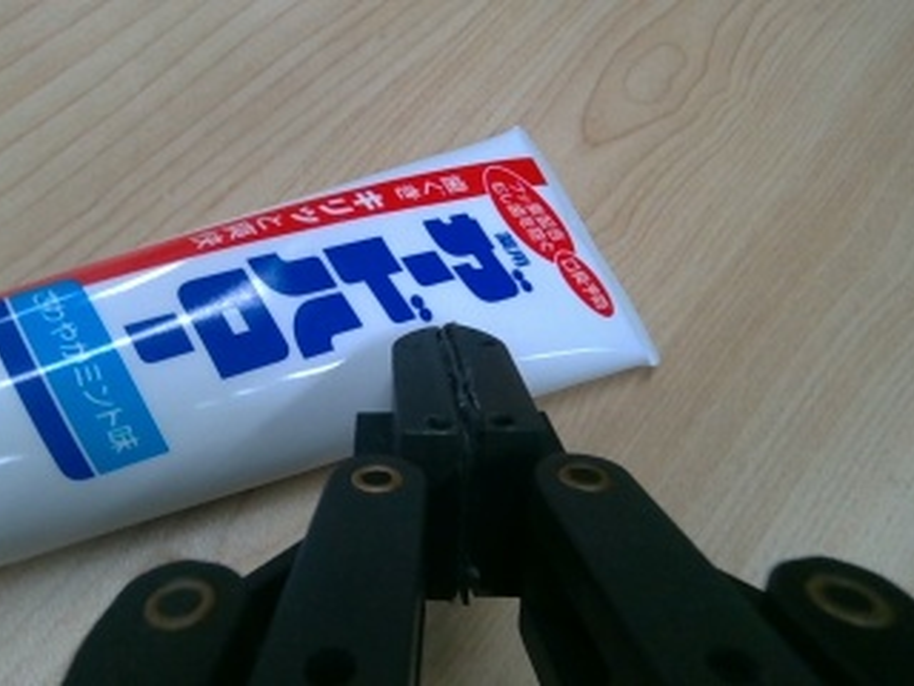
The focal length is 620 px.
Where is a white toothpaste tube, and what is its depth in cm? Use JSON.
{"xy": [155, 381], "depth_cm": 10.3}
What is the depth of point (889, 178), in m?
0.156
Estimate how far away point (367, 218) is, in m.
0.125
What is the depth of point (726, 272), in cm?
14.3
